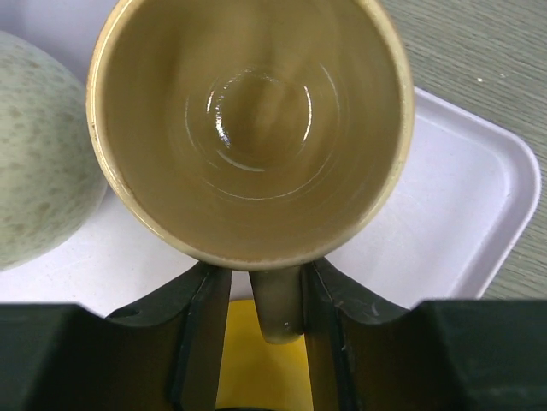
Compute the depth of pixel (193, 360) in camera coordinates. Give it in millimetres. 79 mm
The cream cup at (43, 154) is how far from pixel (165, 272), in millimetres? 101 mm
Can you tell me which is farther away, the lavender tray at (461, 197) or the tan cup at (249, 112)? the lavender tray
From where this photo was taken, how far away is the cream cup at (43, 154), in millimetres? 109 mm
